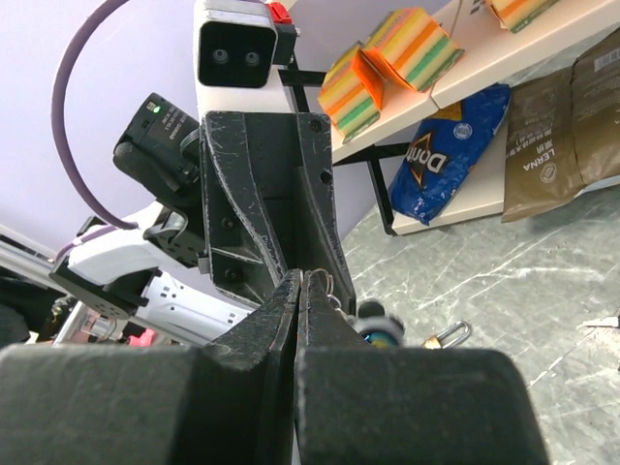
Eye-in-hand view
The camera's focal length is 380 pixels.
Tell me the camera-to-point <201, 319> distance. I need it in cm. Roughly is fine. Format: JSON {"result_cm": 56}
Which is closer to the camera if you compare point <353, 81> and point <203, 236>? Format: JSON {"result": "point <203, 236>"}
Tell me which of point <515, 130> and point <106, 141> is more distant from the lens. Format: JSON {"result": "point <106, 141>"}
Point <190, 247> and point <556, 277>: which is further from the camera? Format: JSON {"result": "point <556, 277>"}
